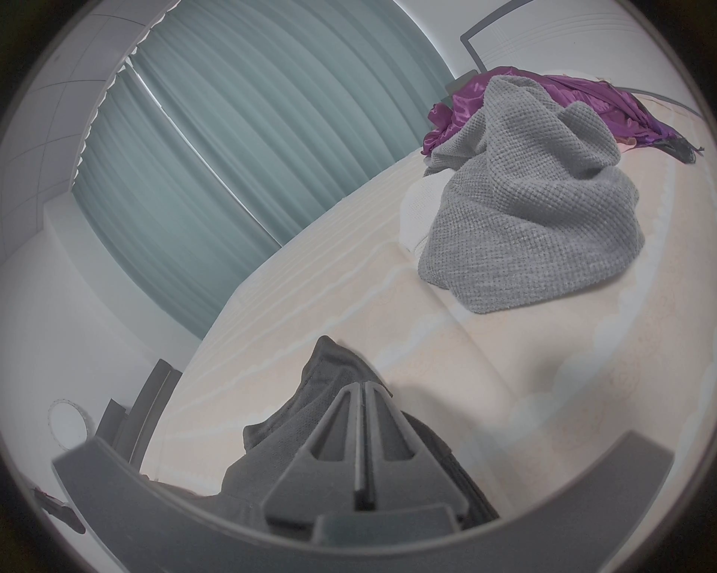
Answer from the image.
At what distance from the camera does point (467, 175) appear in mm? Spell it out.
One hundred twenty-six millimetres
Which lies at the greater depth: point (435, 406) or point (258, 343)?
Point (258, 343)
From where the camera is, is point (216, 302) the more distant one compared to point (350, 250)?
Yep
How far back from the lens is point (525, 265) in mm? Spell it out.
Eighty-seven millimetres
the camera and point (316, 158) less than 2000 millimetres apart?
Yep
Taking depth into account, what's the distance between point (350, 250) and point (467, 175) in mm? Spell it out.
Two hundred seventeen millimetres
